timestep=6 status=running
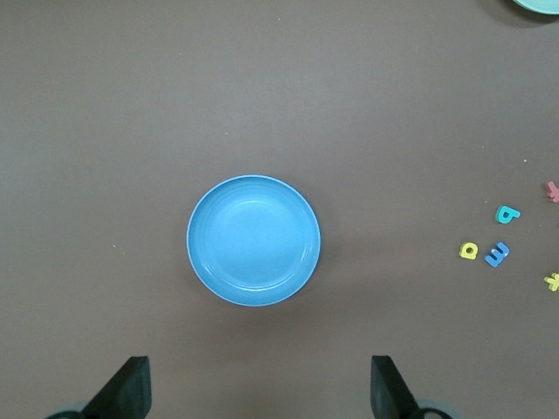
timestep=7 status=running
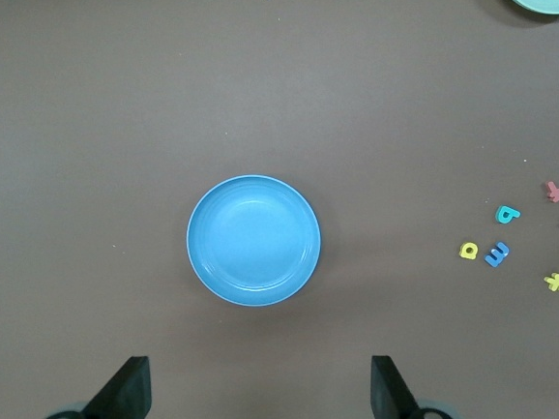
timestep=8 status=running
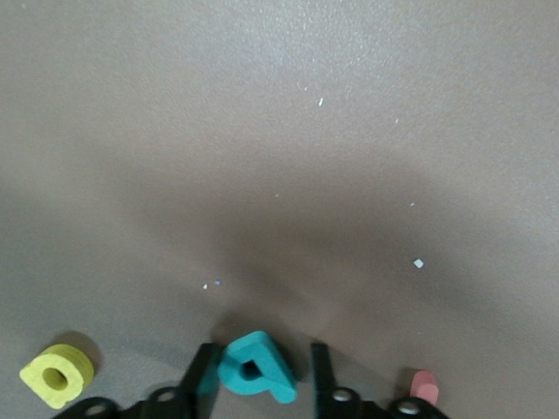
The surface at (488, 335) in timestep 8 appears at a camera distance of 15 cm.
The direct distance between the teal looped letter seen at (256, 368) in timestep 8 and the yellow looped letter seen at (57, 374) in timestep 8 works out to 9 cm.
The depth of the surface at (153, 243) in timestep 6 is 58 cm.
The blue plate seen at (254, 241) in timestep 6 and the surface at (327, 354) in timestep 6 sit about 22 cm from each other.
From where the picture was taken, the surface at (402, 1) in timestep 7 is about 54 cm away.
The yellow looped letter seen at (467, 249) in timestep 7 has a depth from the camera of 57 cm.
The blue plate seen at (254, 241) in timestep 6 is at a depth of 57 cm.
